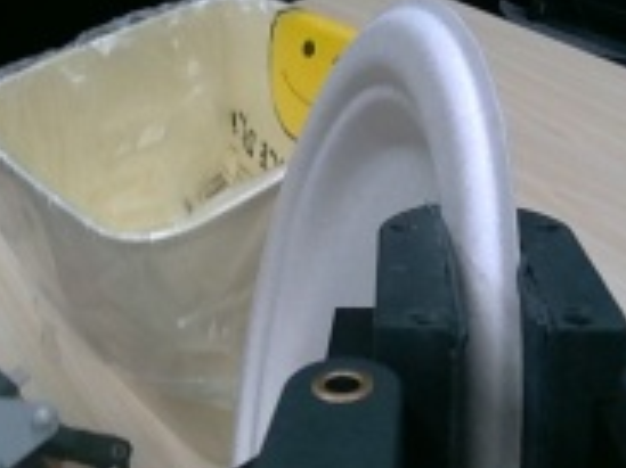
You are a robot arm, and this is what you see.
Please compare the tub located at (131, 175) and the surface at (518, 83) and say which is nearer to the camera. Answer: The tub located at (131, 175).
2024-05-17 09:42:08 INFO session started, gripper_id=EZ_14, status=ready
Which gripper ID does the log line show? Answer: EZ_14
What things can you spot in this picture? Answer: Plate, gripper, lined bin, yellow smiley face, light wooden surface
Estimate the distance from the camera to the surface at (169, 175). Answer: 41.3 cm.
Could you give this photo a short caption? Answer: A robot gripper holds up a white plate beside a lined bin.
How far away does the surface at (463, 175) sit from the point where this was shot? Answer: 9.2 cm.
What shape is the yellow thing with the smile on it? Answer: It looks like a flat piece with rounded corners, partly hidden from view.
